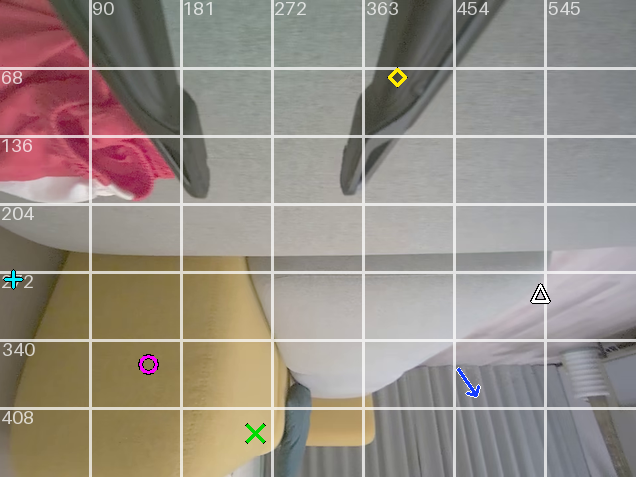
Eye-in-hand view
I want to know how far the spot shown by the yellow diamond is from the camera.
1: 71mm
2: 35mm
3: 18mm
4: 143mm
1
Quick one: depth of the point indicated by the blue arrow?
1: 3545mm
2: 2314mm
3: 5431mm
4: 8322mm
1
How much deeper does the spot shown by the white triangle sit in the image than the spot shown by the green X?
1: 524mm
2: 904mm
2
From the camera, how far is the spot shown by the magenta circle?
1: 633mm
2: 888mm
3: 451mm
3
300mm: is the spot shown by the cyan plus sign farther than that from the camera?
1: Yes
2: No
1
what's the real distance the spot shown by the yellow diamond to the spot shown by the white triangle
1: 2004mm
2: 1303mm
1
